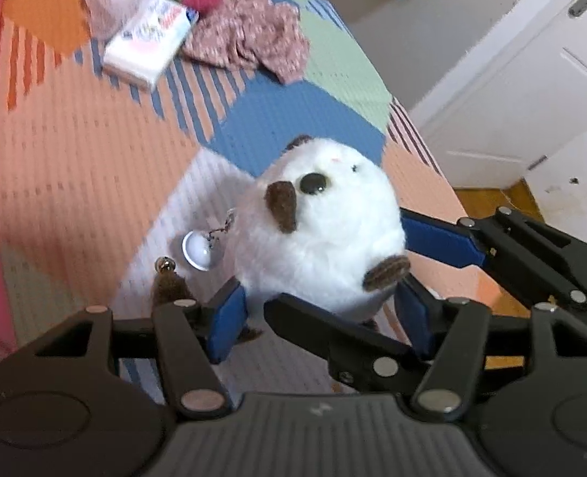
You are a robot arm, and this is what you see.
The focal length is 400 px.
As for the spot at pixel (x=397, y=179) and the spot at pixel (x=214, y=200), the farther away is the spot at pixel (x=397, y=179).
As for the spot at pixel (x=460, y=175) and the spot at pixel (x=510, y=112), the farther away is the spot at pixel (x=460, y=175).
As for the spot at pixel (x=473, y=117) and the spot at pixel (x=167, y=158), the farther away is the spot at pixel (x=473, y=117).
